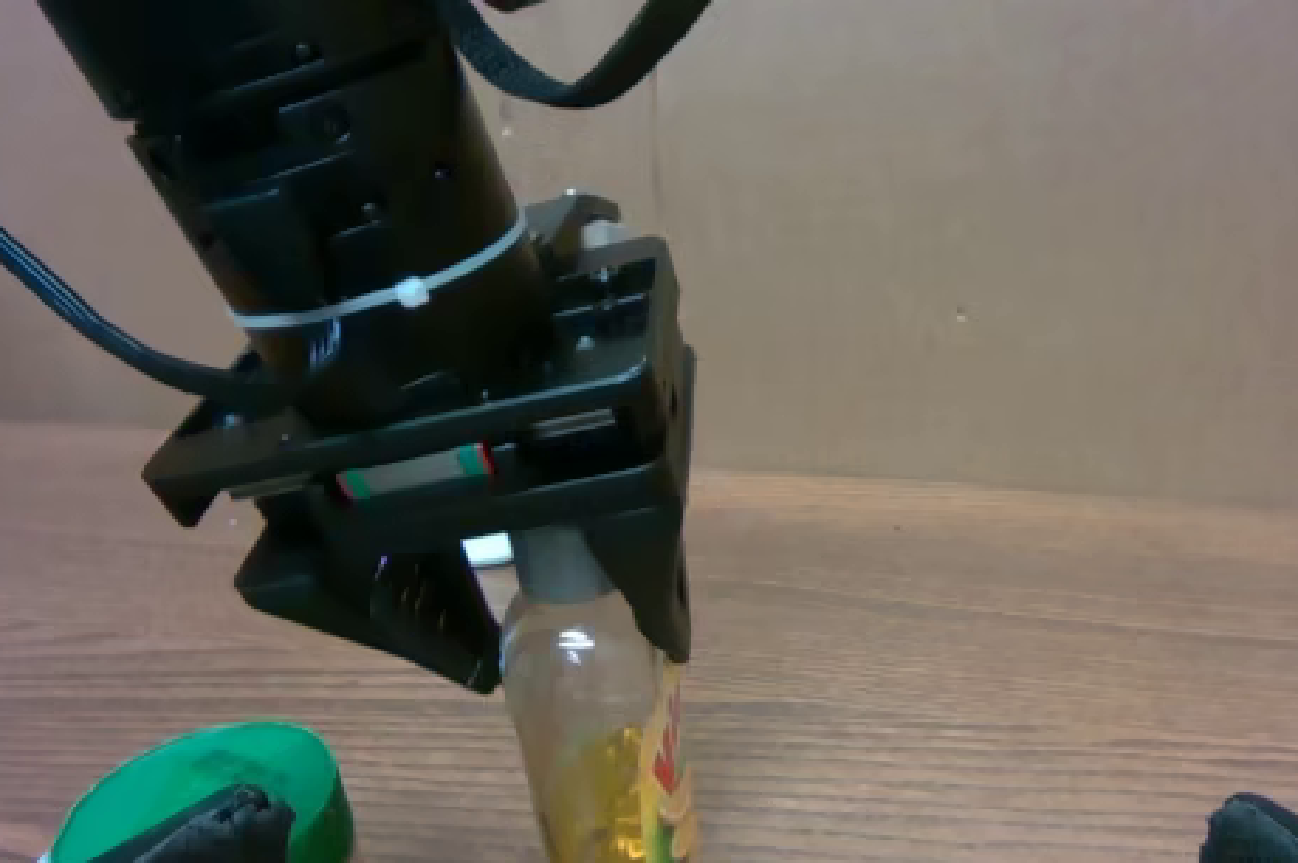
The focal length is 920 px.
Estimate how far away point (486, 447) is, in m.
0.173
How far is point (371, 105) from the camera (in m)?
0.143
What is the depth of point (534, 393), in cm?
16.6
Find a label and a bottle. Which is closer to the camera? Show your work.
Label: at (667, 785), depth ≈ 24.3 cm
Bottle: at (591, 681), depth ≈ 21.8 cm
Comparison: 21.8 < 24.3
Closer to the camera: bottle
